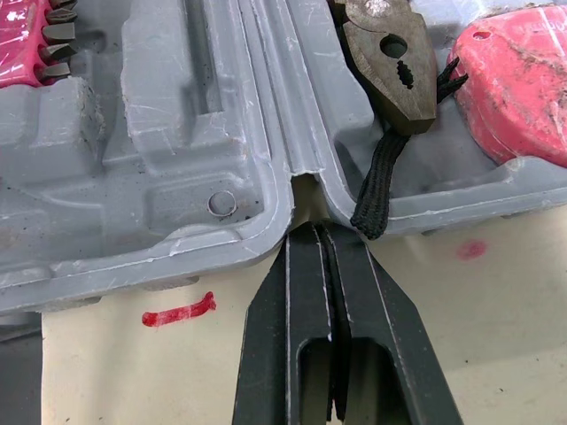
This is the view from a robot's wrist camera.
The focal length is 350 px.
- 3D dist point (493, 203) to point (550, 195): 1.6 cm.
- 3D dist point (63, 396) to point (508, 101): 13.9 cm.
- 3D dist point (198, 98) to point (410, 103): 6.3 cm.
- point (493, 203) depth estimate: 8.9 cm.
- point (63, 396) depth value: 8.2 cm.
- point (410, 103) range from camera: 9.9 cm.
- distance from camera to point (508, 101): 9.5 cm.
